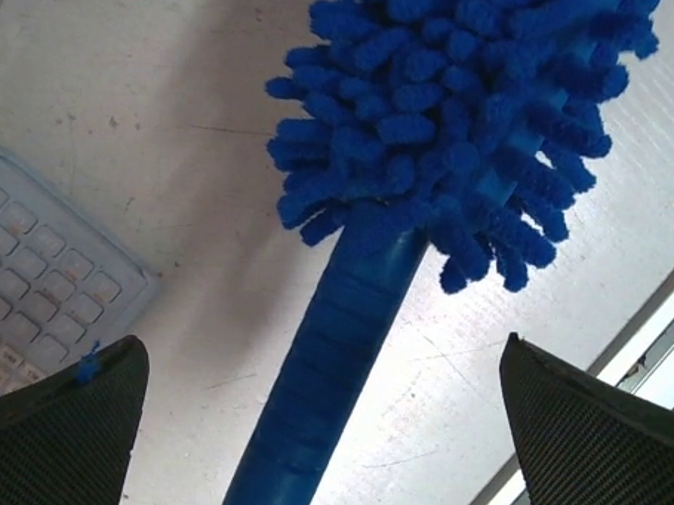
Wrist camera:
the depth at the surface at 439,162? Roughly is fine. Spell it out. -> Five inches.
How far is the surface at 215,261 from where the picture was taken? Roughly is fine. Spell it out. -> Nine inches.
Is the surface at 6,467 less than 7.6 inches away from where the picture was taken? Reply YES or NO. -> YES.
Check whether the distance from the camera to the surface at 393,450 exceeds 20 inches. Reply YES or NO. -> NO.
Find the distance between the surface at 393,450 and the surface at 215,261. Roughly is fine. Spell it out. -> Four inches.
What's the range from the camera to the surface at 452,447? Roughly is fine. Spell it out. -> Ten inches.
distance from camera to the surface at 139,256? Roughly is fine. Spell it out. -> Nine inches.
